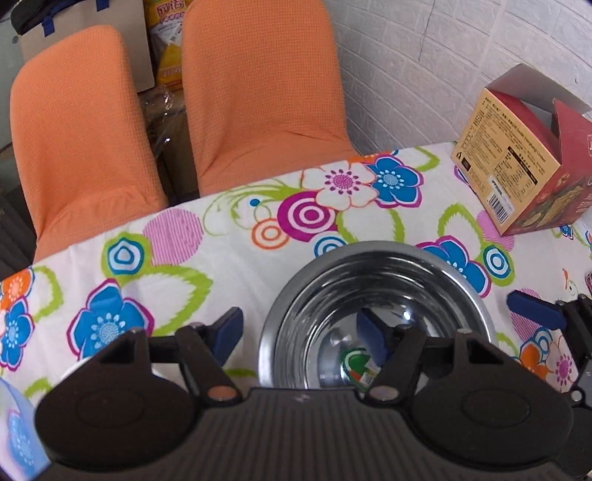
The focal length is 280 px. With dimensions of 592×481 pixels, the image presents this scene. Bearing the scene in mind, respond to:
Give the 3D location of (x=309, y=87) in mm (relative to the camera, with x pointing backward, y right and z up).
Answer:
(-576, 7, 375)

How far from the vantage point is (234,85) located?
51.0 cm

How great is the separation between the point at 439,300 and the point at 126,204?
0.612 meters

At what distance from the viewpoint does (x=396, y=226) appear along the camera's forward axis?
23.5 cm

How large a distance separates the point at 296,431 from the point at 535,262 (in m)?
0.316

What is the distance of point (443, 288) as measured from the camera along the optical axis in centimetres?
16.0

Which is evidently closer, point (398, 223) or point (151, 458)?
point (151, 458)

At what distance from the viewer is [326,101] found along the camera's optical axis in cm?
60.8

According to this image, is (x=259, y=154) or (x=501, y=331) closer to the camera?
(x=501, y=331)

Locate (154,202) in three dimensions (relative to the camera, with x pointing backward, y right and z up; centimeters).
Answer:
(-53.5, -33.2, 9.5)

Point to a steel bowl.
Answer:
(377, 292)

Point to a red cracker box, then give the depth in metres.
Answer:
(525, 177), 0.192 metres

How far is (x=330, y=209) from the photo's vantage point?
23.8 cm

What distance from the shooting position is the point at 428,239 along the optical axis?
0.231 metres

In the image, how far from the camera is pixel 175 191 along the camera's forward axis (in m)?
0.811

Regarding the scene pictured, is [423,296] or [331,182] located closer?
[423,296]

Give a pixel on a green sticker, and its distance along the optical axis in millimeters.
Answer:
(357, 364), 169 millimeters

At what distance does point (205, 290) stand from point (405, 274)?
0.138m

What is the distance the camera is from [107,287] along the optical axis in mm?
178

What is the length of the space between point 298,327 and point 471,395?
0.108m

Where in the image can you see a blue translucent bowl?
(15, 426)
